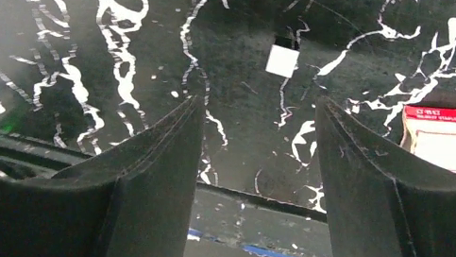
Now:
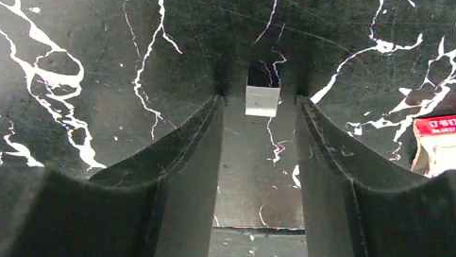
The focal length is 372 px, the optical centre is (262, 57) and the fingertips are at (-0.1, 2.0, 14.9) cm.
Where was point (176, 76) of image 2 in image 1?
[218, 27]
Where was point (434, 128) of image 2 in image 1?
[419, 114]
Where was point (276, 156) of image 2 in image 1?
[282, 120]
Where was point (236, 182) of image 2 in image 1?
[241, 141]
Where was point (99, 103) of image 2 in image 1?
[150, 41]
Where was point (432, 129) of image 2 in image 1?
[417, 115]
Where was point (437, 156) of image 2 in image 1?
[418, 139]
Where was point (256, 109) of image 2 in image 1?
[276, 69]
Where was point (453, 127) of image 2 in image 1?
[435, 116]
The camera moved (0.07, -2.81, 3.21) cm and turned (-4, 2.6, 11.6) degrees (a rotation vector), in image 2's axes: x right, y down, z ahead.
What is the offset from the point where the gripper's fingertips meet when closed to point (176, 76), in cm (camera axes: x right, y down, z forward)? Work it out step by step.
Same point in image 1: (218, 27)
Lens distortion: small
With the camera's turn undone = (218, 27) rotated by (4, -2.6, -11.6) degrees = (193, 12)
Shift in y = 12 - 76 = -64 px
Pixels from centre = 12 - 57 = -45 px
Depth = (focal length * move down - pixels from centre * move ahead) / shift = (372 * (-2.81) - (-45) * 3.21) / (-64) = (-1045.32 - (-144.45)) / (-64) = -900.87 / (-64) = 14.1 cm
Right of the camera = (x - centre x) * depth / focal length = (176 - 262) * 14.1 / 372 = -3.3 cm
Down from the camera = (y - centre y) * depth / focal length = (76 - 57) * 14.1 / 372 = 0.7 cm
Offset = (right, down, depth) - fingertips = (-3.3, 0.7, 14.1) - (-0.1, 2.0, 14.9) = (-3.2, -1.3, -0.8) cm
Between the fingers? maybe
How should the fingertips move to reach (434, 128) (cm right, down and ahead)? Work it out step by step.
Same point in image 1: (419, 114)
Lens distortion: small
With the camera's turn undone = (419, 114) rotated by (4, -2.6, -11.6) degrees = (404, 57)
Shift in y = 57 - 128 = -71 px
Pixels from centre = 57 - 57 = 0 px
Depth = (focal length * move down - pixels from centre * move ahead) / shift = (372 * (-2.81) - 0 * 3.21) / (-71) = (-1045.32 - 0) / (-71) = -1045.32 / (-71) = 14.7 cm
Right of the camera = (x - centre x) * depth / focal length = (434 - 262) * 14.7 / 372 = 6.8 cm
Down from the camera = (y - centre y) * depth / focal length = (128 - 57) * 14.7 / 372 = 2.8 cm
Offset = (right, down, depth) - fingertips = (6.8, 2.8, 14.7) - (-0.1, 2.0, 14.9) = (6.9, 0.8, -0.2) cm
Between the fingers? no
